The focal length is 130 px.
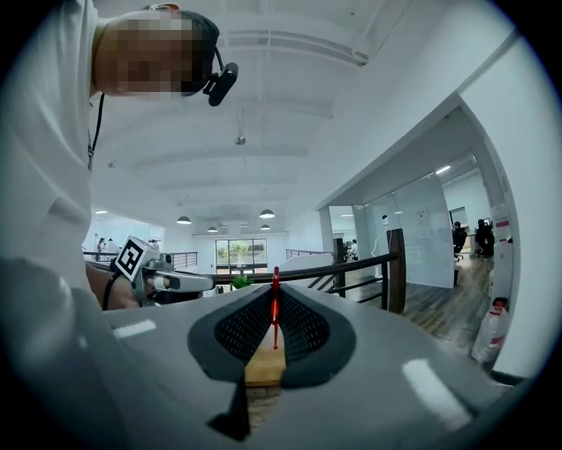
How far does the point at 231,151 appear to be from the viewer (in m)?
3.098

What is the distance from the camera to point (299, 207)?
484.0 cm

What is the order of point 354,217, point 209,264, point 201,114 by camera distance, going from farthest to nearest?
point 209,264, point 354,217, point 201,114

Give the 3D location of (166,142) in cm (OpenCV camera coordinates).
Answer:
(-276.1, -196.5, 227.3)

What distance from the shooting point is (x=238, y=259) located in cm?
608.6

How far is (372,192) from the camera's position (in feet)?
11.163

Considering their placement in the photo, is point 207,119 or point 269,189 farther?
point 269,189

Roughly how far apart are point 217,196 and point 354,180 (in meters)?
5.031

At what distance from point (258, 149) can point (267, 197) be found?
246.2cm

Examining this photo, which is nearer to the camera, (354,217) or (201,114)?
(201,114)

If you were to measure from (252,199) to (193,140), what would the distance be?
3.222 metres

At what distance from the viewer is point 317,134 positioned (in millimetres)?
2772

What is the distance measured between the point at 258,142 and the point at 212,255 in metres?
5.436

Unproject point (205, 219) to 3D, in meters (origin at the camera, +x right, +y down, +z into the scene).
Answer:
(-3.844, -0.251, 6.236)

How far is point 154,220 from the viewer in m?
4.111

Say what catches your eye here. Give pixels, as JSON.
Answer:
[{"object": "stick", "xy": [275, 302]}]

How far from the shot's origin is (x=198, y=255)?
5.836 metres

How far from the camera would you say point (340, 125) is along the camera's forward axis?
1892 mm
